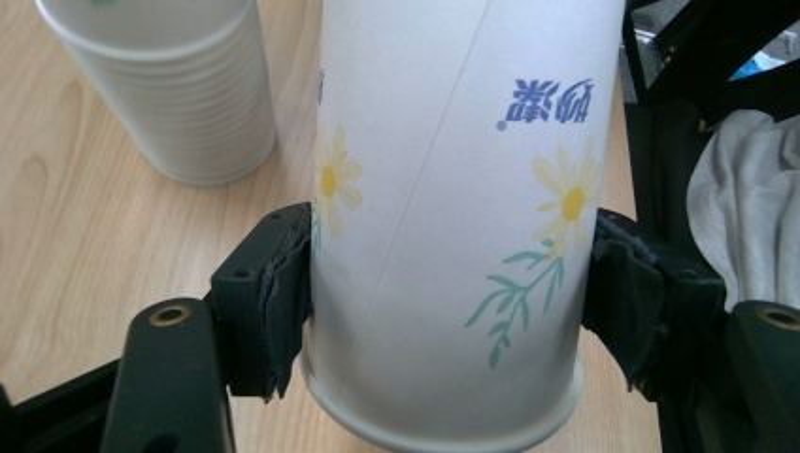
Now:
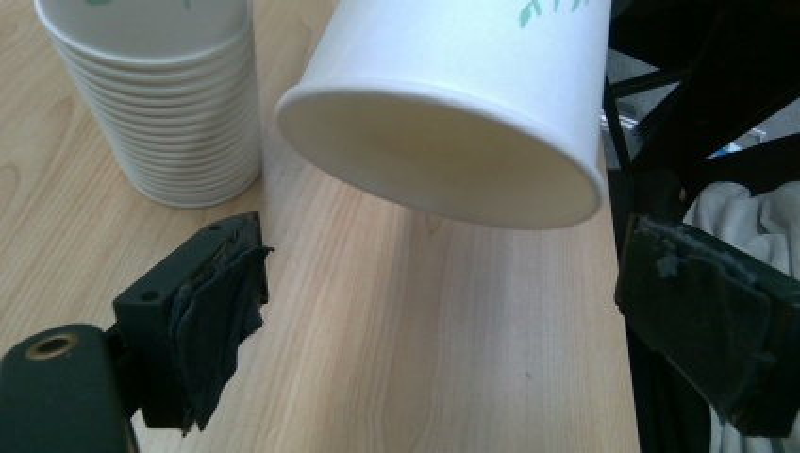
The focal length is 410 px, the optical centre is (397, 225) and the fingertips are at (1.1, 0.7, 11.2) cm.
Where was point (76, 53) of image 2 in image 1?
[89, 54]
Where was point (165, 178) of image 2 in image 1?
[187, 161]
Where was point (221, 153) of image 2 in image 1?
[237, 132]
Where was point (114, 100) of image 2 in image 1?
[131, 96]
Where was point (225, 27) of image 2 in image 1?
[226, 10]
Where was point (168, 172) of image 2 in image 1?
[190, 155]
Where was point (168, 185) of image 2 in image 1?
[191, 167]
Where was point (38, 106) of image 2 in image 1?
[48, 93]
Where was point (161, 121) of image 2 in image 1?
[178, 111]
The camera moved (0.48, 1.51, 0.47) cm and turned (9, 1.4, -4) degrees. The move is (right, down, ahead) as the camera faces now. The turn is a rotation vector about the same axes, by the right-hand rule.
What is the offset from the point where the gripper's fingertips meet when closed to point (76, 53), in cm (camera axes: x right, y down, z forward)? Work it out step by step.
Match in image 1: (89, 54)
Lens distortion: small
Corrected for the turn = (89, 54) rotated by (-9, -1.4, 4) degrees = (101, 103)
Disparity in y = 103 - 53 = 50 px
Pixels from centre = 103 - 225 = -122 px
Depth = (focal length × move down - pixels from centre × move ahead) / disparity = (410 × 1.51 - (-122) × 0.47) / 50 = (619.1 - (-57.34)) / 50 = 676.44 / 50 = 13.5 cm
Right of the camera = (x - centre x) × depth / focal length = (76 - 397) × 13.5 / 410 = -10.6 cm
Down from the camera = (y - centre y) × depth / focal length = (53 - 225) × 13.5 / 410 = -5.7 cm
From the fingertips = (right, down, depth) - fingertips = (-10.6, -5.7, 13.5) - (1.1, 0.7, 11.2) = (-11.7, -6.4, 2.3) cm
Would closing now pinch that exact spot? no
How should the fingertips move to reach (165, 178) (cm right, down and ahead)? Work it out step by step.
Match in image 1: (187, 161)
Lens distortion: small
Corrected for the turn = (187, 161) rotated by (-9, -1.4, 4) degrees = (180, 211)
Disparity in y = 211 - 178 = 33 px
Pixels from centre = 211 - 225 = -14 px
Depth = (focal length × move down - pixels from centre × move ahead) / disparity = (410 × 1.51 - (-14) × 0.47) / 33 = (619.1 - (-6.58)) / 33 = 625.68 / 33 = 19.0 cm
Right of the camera ≈ -10.9 cm
Down from the camera ≈ -2.2 cm
From the fingertips = (right, down, depth) - fingertips = (-10.9, -2.2, 19.0) - (1.1, 0.7, 11.2) = (-12.0, -2.9, 7.8) cm
Would closing now pinch that exact spot? no
